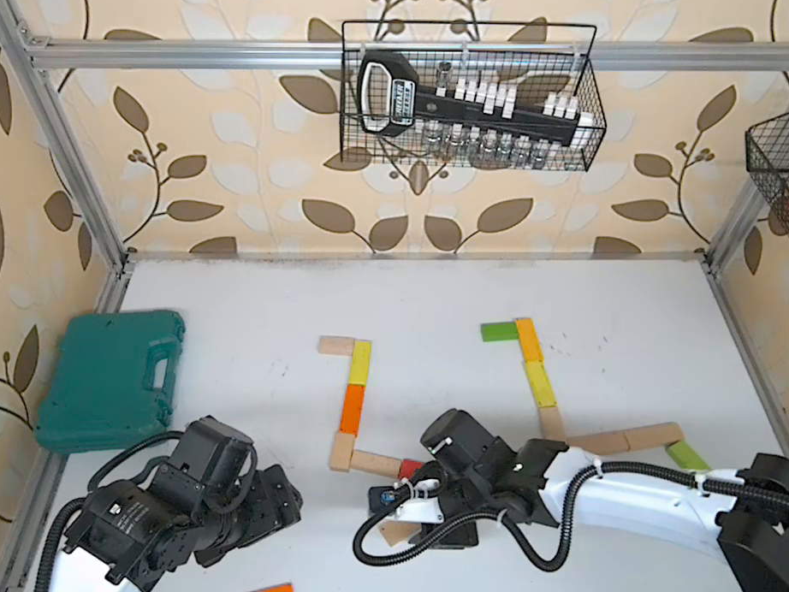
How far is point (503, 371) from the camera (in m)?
1.06
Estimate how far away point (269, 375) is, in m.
1.06
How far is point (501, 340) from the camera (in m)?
1.10
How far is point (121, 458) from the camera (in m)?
0.70
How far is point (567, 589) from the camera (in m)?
0.83
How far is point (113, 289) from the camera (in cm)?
124.5
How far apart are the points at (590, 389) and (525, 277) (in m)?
0.27
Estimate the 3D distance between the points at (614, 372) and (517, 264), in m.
0.28
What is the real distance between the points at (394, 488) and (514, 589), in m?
0.25
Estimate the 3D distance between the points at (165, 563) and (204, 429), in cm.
11.4
